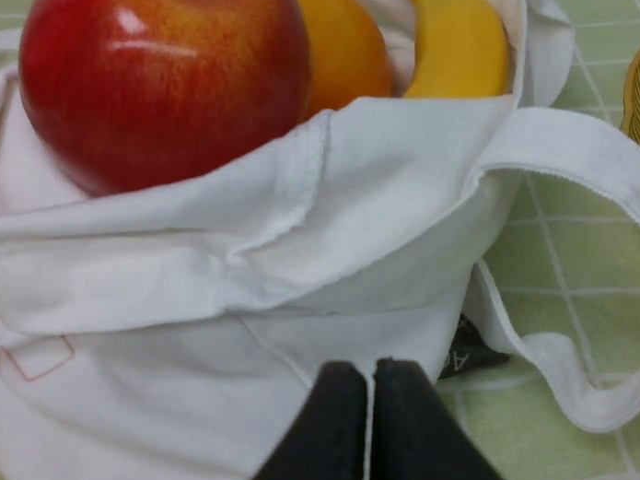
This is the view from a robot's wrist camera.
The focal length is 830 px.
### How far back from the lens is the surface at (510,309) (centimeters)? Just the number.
31.5

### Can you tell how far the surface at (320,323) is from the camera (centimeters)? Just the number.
24.0

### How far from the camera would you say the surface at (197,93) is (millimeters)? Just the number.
212

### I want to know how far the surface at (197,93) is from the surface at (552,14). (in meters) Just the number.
0.212

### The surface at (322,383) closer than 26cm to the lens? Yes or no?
yes

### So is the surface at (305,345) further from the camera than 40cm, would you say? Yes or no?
no

